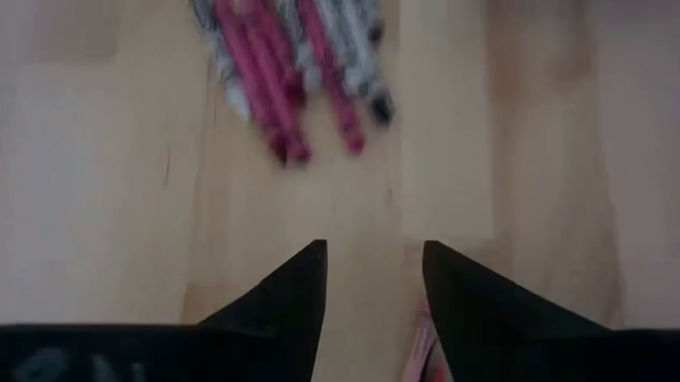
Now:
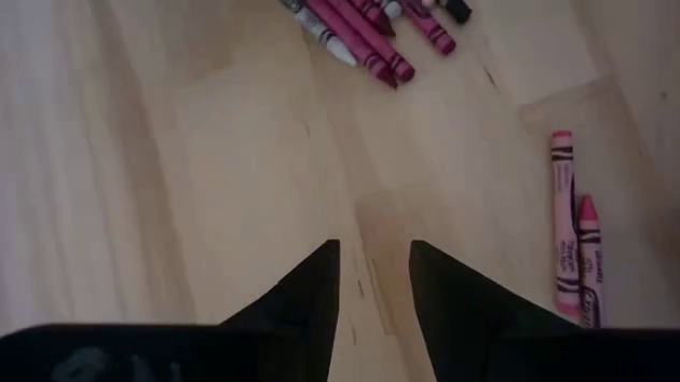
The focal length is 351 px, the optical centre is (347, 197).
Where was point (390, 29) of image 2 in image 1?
[301, 98]
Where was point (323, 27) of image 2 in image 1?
[228, 62]
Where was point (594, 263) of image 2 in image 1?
out of view
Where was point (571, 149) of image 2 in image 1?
hidden
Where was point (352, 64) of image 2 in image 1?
[246, 118]
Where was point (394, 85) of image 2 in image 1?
[283, 160]
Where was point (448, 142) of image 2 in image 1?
hidden
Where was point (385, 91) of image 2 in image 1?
[273, 162]
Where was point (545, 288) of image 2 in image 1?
out of view
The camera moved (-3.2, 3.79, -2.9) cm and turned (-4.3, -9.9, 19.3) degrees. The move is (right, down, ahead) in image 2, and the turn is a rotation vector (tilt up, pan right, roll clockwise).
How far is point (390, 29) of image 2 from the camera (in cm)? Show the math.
Match in image 1: (301, 98)
Lens distortion: small
Without the rotation = (301, 98) rotated by (4.3, 9.9, -19.3) degrees = (326, 82)
Parallax in x = 326 − 390 = -64 px
Pixels from centre = 326 − 347 = -21 px
Depth = (focal length × move right − pixels from centre × move ahead) / parallax = (351 × (-3.2) − (-21) × (-2.9)) / (-64) = (-1123.2 − 60.9) / (-64) = -1184.1 / (-64) = 18.5 cm
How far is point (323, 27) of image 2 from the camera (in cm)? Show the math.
Match in image 1: (228, 62)
Lens distortion: small
Without the rotation = (228, 62) rotated by (4.3, 9.9, -19.3) degrees = (249, 76)
Parallax in x = 249 − 323 = -74 px
Pixels from centre = 249 − 347 = -98 px
Depth = (focal length × move right − pixels from centre × move ahead) / parallax = (351 × (-3.2) − (-98) × (-2.9)) / (-74) = (-1123.2 − 284.2) / (-74) = -1407.4 / (-74) = 19.0 cm
